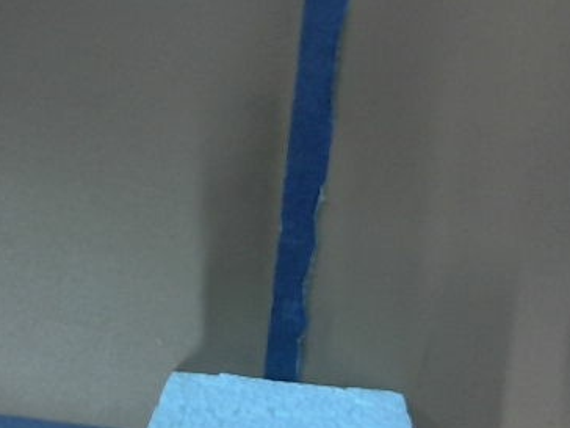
The distance from the camera to point (368, 33) comes out to 171 mm.
Seen from the camera, point (137, 63) lies at a depth of 174 mm.
In this image, the depth of point (360, 408) is roughly 175 mm.
Measured in 3D, the distance from point (368, 33) to point (439, 3) is 17 mm.
The z-distance from the camera to point (277, 168) is 178 mm.
As the crow flies, point (360, 408) to point (77, 386) is 75 mm.
